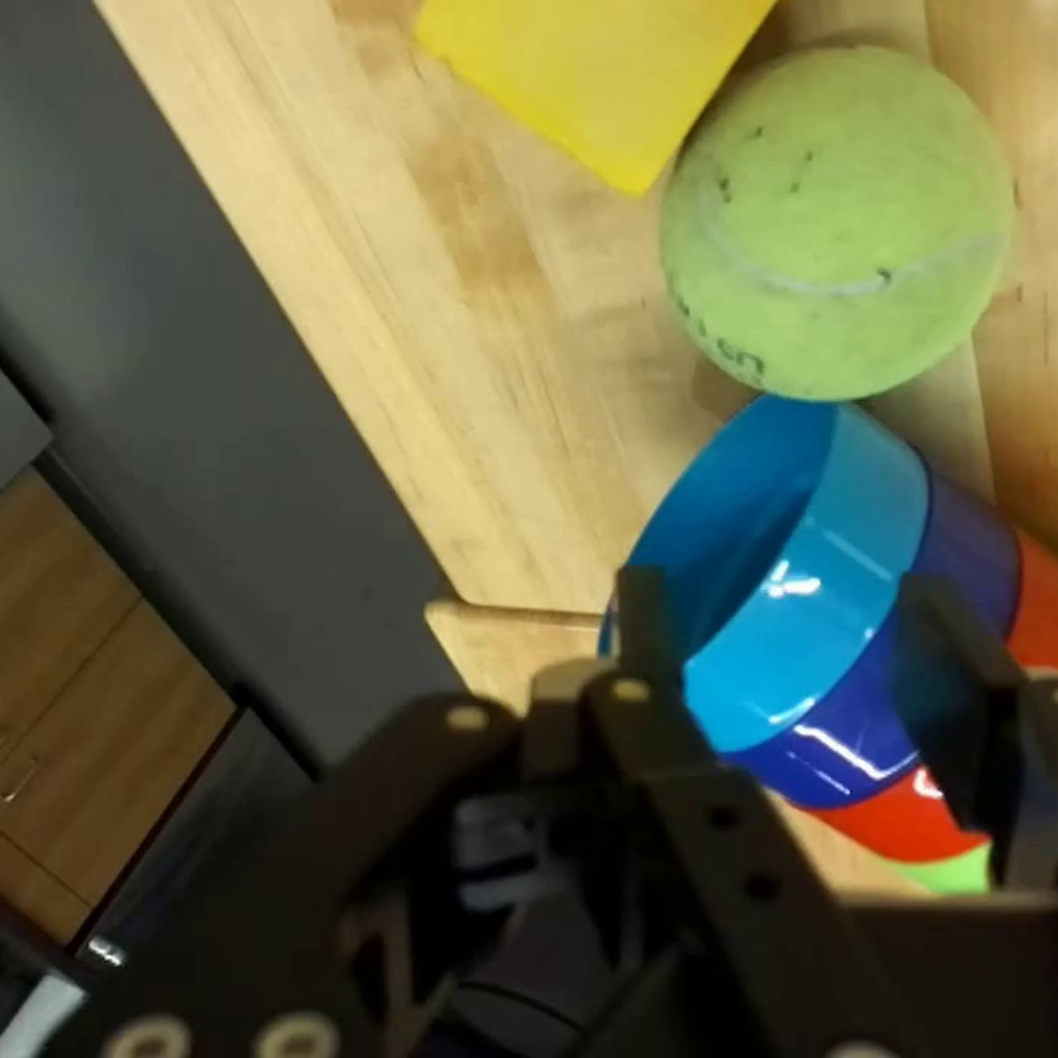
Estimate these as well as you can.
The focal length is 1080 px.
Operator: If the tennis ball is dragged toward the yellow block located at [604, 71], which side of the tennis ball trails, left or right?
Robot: right
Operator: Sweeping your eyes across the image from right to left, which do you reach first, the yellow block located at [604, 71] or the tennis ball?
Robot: the tennis ball
